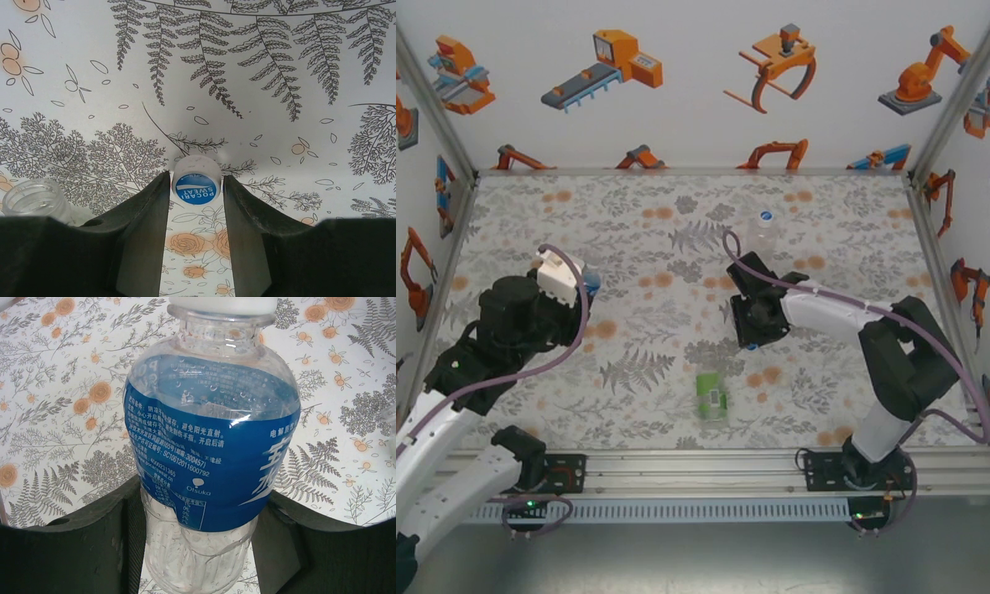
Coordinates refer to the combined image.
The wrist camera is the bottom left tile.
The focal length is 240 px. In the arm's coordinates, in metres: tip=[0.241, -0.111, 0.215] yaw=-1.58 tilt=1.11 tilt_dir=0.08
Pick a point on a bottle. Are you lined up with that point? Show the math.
Bottle: at (207, 451)
Going straight down, the gripper lands at: (197, 476)
Offset right in the image ≈ 0.017 m
Offset up in the image ≈ -0.001 m
Image right, in the arm's axes = (cos(yaw), sin(yaw)) = (cos(-1.58), sin(-1.58)) = (-0.009, -1.000)
Image up, in the arm's axes = (-sin(yaw), cos(yaw)) = (1.000, -0.009)
Move = offset right × image right + offset up × image up = 0.017 × (-0.009, -1.000) + (-0.001) × (1.000, -0.009) = (-0.001, -0.017) m
New position = tip + move = (0.241, -0.111) + (-0.001, -0.017) = (0.240, -0.128) m
Length of the move = √((-0.001)² + (-0.017)²) = 0.017 m
Lined up (within 0.02 m)? 0.017 < 0.02, so yes
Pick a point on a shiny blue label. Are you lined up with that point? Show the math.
Shiny blue label: at (247, 439)
Going straight down, the gripper lands at: (197, 476)
Offset right in the image ≈ 0.029 m
Offset up in the image ≈ 0.002 m
Image right, in the arm's axes = (cos(yaw), sin(yaw)) = (cos(-1.58), sin(-1.58)) = (-0.009, -1.000)
Image up, in the arm's axes = (-sin(yaw), cos(yaw)) = (1.000, -0.009)
Move = offset right × image right + offset up × image up = 0.029 × (-0.009, -1.000) + 0.002 × (1.000, -0.009) = (0.002, -0.029) m
New position = tip + move = (0.241, -0.111) + (0.002, -0.029) = (0.243, -0.140) m
Length of the move = √(0.002² + (-0.029)²) = 0.029 m
Lined up (within 0.02 m)? 0.029 ≥ 0.02, so no
